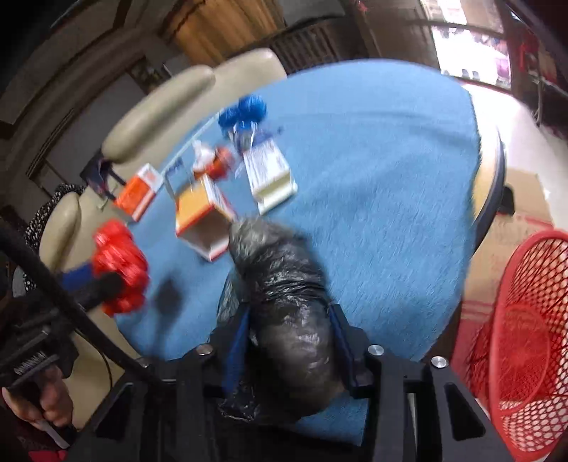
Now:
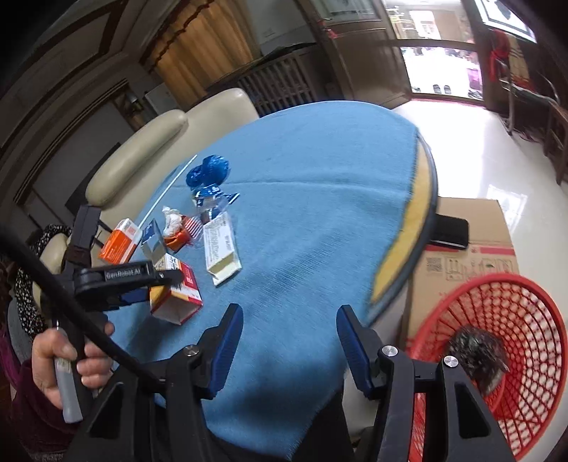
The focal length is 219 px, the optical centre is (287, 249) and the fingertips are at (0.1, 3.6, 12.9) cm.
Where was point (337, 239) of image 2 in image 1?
[412, 165]
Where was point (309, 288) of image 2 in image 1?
[393, 210]
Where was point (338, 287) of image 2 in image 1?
[428, 210]
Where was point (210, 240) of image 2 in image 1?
[255, 165]
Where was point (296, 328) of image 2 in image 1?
[386, 254]
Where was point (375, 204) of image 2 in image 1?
[446, 137]
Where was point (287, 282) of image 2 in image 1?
[363, 202]
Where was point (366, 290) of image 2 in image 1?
[463, 212]
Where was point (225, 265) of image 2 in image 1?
[277, 189]
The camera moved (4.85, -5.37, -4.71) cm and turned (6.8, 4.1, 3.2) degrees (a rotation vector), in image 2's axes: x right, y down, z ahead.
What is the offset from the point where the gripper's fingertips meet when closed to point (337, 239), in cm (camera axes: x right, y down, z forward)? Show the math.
Same point in image 1: (412, 165)
Lens distortion: too large to triangulate
Depth ≈ 22.8 cm
Right of the camera = (x - centre x) × depth / focal length = (337 - 287) × 22.8 / 219 = 5.2 cm
Down from the camera = (y - centre y) × depth / focal length = (239 - 249) × 22.8 / 219 = -1.0 cm
From the fingertips = (right, down, depth) - fingertips = (5.2, -1.0, 22.8) - (0.1, 3.6, 12.9) = (5.1, -4.6, 9.9) cm
If I closed now, would that point be between the fingertips? no
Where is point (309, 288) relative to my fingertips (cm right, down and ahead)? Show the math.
Same point in image 1: (393, 210)
Lens distortion: too large to triangulate
Depth ≈ 20.7 cm
Right of the camera = (x - centre x) × depth / focal length = (309 - 287) × 20.7 / 219 = 2.1 cm
Down from the camera = (y - centre y) × depth / focal length = (288 - 249) × 20.7 / 219 = 3.7 cm
From the fingertips = (right, down, depth) - fingertips = (2.1, 3.7, 20.7) - (0.1, 3.6, 12.9) = (2.0, 0.1, 7.8) cm
If I closed now, would that point be between the fingertips? no
